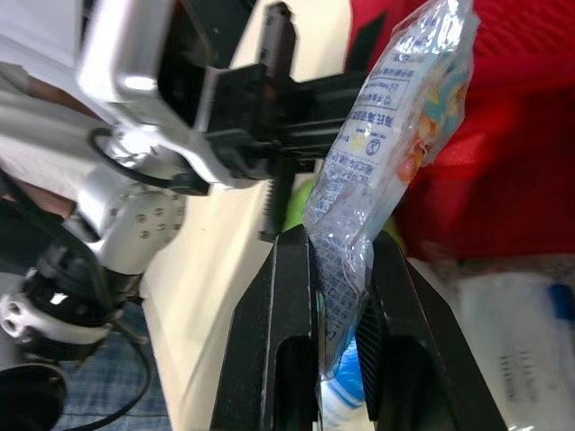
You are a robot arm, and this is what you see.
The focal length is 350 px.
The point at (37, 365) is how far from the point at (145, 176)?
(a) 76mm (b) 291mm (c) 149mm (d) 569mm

(c)

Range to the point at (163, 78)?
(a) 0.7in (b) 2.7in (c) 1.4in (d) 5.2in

(d)

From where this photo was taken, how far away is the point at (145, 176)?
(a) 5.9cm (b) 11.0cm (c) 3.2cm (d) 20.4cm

(d)

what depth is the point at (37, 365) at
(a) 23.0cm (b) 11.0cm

(a)

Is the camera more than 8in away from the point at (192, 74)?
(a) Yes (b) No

(b)

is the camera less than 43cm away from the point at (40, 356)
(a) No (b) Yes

(b)

